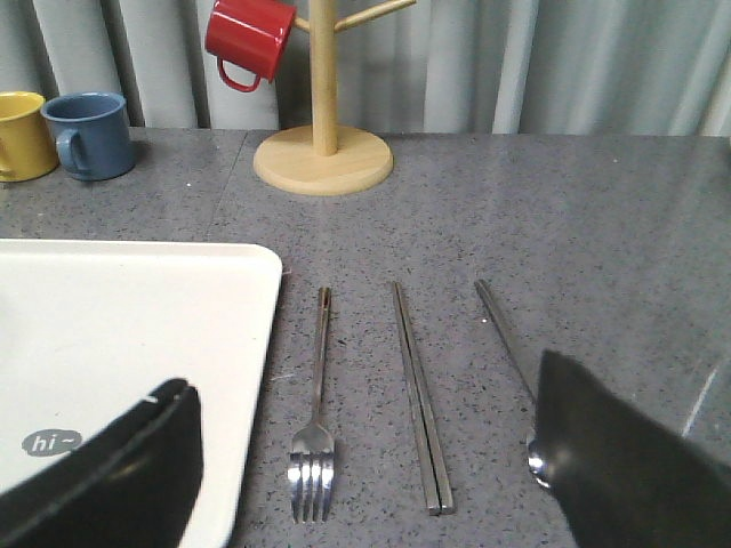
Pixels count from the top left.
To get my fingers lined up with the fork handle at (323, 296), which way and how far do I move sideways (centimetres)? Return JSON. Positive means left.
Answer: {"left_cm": 3.4}
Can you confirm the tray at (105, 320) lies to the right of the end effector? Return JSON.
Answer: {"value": false}
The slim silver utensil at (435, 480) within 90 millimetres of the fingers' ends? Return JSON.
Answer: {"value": false}
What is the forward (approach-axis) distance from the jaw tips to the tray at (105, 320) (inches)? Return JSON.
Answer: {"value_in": 10.2}
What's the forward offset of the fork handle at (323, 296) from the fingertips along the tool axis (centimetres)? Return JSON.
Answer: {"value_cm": 29.0}
